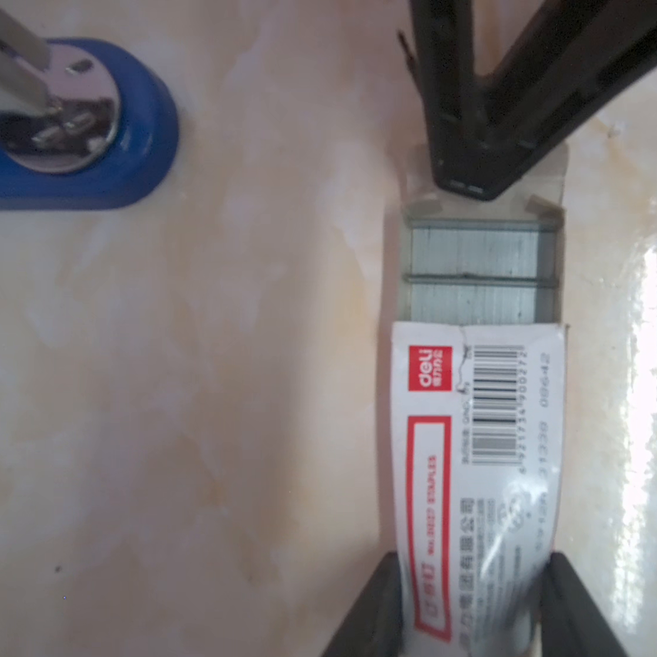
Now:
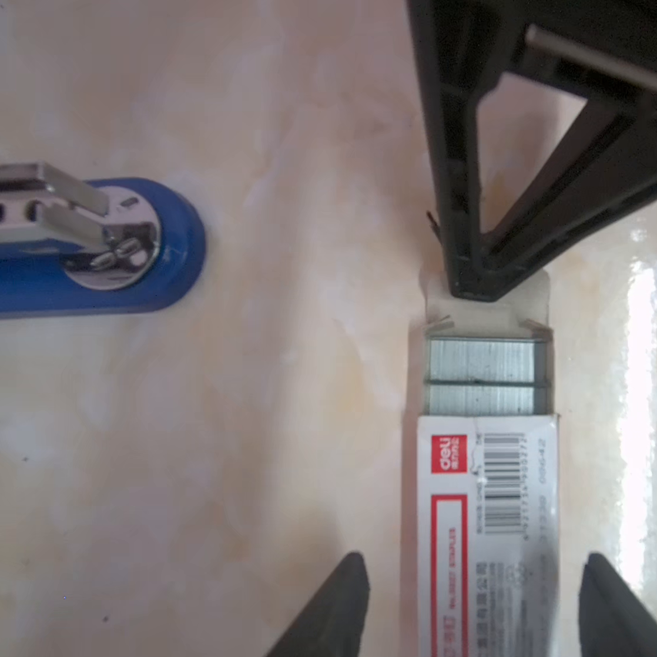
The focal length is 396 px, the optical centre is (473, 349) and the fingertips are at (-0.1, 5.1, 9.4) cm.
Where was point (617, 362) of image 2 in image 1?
out of view
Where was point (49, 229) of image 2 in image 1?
out of view
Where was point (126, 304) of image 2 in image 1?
[78, 195]
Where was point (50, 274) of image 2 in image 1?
out of view
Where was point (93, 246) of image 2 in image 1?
[29, 107]
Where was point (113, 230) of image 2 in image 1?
[62, 102]
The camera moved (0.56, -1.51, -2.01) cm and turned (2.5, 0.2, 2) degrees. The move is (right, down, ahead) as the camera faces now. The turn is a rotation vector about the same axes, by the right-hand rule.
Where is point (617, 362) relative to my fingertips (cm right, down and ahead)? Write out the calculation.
Match in image 1: out of view, so can't triangulate
Depth ≈ 12.5 cm
Right of the camera = (x - centre x) * depth / focal length = (617 - 473) * 12.5 / 396 = 4.5 cm
Down from the camera = (y - centre y) * depth / focal length = (362 - 349) * 12.5 / 396 = 0.4 cm
From the fingertips = (right, down, depth) - fingertips = (4.5, 0.4, 12.5) - (-0.1, 5.1, 9.4) = (4.6, -4.7, 3.1) cm
Between the fingers? no
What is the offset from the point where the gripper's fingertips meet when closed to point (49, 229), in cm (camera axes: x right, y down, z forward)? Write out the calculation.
Match in image 1: out of view, so can't triangulate
Depth ≈ 9.5 cm
Right of the camera ≈ -10.2 cm
Down from the camera ≈ -2.7 cm
From the fingertips = (right, down, depth) - fingertips = (-10.2, -2.7, 9.5) - (-0.1, 5.1, 9.4) = (-10.1, -7.8, 0.1) cm
Between the fingers? no
